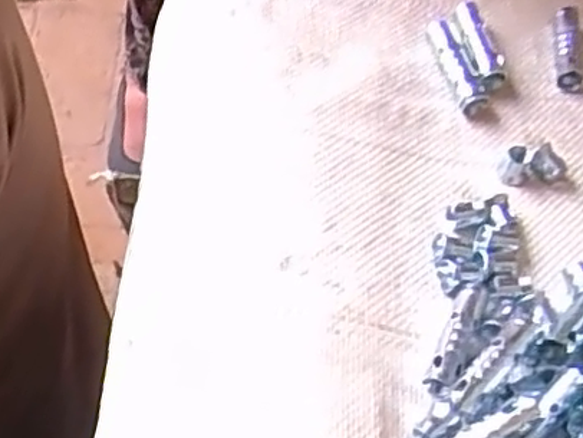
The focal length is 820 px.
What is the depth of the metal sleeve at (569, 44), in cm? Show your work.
Edges: (564, 6), (571, 94)
True size ≈ 3.7 cm
Apparent size = sqrt((571 - 564)^2 + (94 - 6)^2) = 88 px
Distance = focal length * true size / apparent size = 820 * 3.7 / 88 = 34.5 cm
